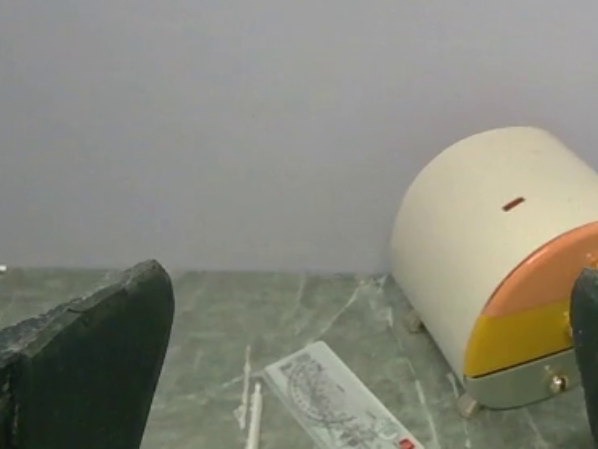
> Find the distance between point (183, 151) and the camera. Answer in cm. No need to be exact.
77 cm
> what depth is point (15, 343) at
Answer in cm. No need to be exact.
10 cm
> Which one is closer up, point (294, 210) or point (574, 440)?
point (574, 440)
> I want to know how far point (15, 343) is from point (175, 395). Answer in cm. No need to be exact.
65 cm
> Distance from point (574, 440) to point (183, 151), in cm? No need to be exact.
51 cm
